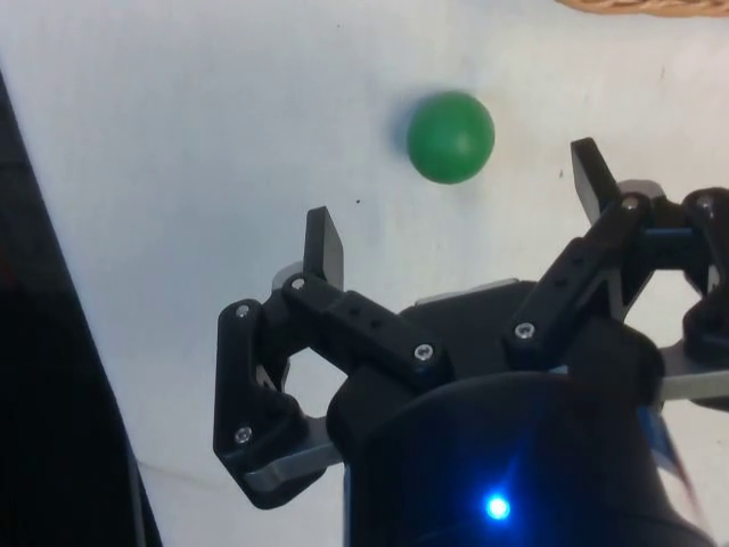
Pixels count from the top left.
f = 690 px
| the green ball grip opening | 0.042 m. |
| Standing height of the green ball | 0.039 m. |
